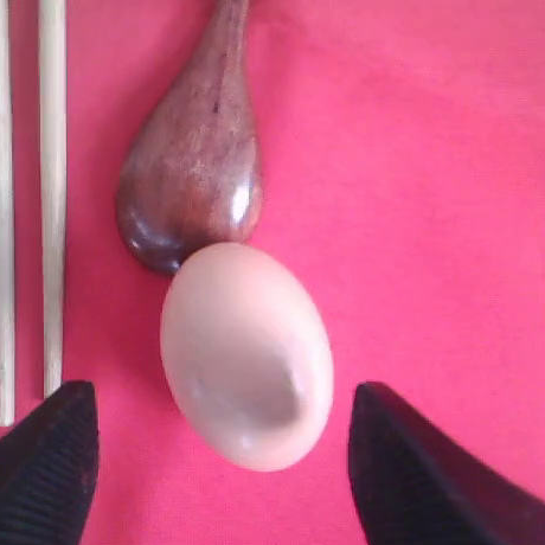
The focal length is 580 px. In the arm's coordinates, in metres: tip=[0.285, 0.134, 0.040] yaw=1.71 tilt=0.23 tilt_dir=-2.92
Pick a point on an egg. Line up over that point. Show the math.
Egg: pixel (247, 353)
Going straight down, the gripper lands at: (228, 400)
Error right in the picture: about 0.005 m
Error up in the picture: about 0.011 m
Picture right, in the arm's axes = (cos(yaw), sin(yaw)) = (cos(1.71), sin(1.71)) = (-0.139, 0.990)
Picture up, in the arm's axes = (-sin(yaw), cos(yaw)) = (-0.990, -0.139)
Move = error right * picture right + error up * picture up = 0.005 * (-0.139, 0.990) + 0.011 * (-0.990, -0.139) = (-0.012, 0.003) m
Goal = tip + move = (0.285, 0.134) + (-0.012, 0.003) = (0.273, 0.137) m
Distance to move = sqrt((-0.012)^2 + 0.003^2) = 0.012 m
Lined up already (within 0.02 m)? 0.012 < 0.02, so yes
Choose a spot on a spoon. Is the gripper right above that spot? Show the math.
Spoon: pixel (191, 178)
Going straight down, the gripper lands at: (228, 400)
Error right in the picture: about -0.010 m
Error up in the picture: about 0.051 m
Picture right, in the arm's axes = (cos(yaw), sin(yaw)) = (cos(1.71), sin(1.71)) = (-0.139, 0.990)
Picture up, in the arm's axes = (-sin(yaw), cos(yaw)) = (-0.990, -0.139)
Move = error right * picture right + error up * picture up = -0.010 * (-0.139, 0.990) + 0.051 * (-0.990, -0.139) = (-0.049, -0.017) m
Goal = tip + move = (0.285, 0.134) + (-0.049, -0.017) = (0.236, 0.117) m
Distance to move = sqrt((-0.049)^2 + (-0.017)^2) = 0.052 m
Lined up (within 0.02 m)? 0.052 >= 0.02, so no
